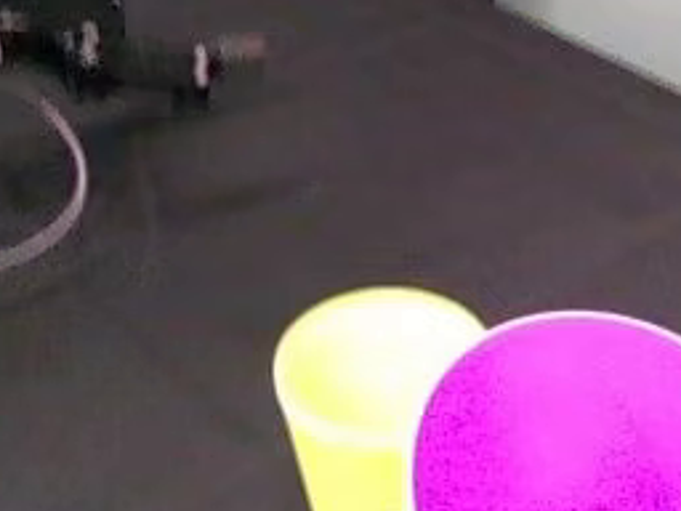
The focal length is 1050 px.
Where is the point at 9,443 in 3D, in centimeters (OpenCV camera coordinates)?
(-11.8, 6.8, 40.9)

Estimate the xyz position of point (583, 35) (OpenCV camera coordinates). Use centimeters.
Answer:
(24.8, -22.5, 104.1)

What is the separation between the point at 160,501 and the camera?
1.248 ft

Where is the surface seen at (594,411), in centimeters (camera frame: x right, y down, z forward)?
(4.4, 2.7, 17.8)

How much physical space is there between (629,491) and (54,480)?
26.0cm

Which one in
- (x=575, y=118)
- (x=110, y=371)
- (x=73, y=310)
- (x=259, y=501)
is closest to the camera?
(x=259, y=501)

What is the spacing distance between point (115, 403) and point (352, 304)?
0.131 m

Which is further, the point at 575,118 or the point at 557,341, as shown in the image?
the point at 575,118

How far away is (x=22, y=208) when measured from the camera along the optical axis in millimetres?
534

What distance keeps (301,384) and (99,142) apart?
0.306 metres

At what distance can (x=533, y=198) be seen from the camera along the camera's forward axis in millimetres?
523

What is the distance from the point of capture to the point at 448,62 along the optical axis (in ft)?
2.134

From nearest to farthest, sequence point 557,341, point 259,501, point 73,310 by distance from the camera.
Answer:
1. point 557,341
2. point 259,501
3. point 73,310

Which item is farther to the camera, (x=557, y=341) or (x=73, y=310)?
(x=73, y=310)

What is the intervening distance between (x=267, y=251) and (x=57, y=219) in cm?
10.3

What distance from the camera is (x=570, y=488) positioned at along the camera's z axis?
18.8cm

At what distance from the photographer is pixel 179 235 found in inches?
20.10

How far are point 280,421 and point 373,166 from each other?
18.9cm

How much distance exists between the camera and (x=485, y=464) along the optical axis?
18.4cm

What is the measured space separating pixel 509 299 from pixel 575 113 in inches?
7.04

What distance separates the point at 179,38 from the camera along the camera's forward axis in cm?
68.9

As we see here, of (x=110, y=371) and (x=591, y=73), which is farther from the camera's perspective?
(x=591, y=73)

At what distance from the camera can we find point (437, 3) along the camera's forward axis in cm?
72.5
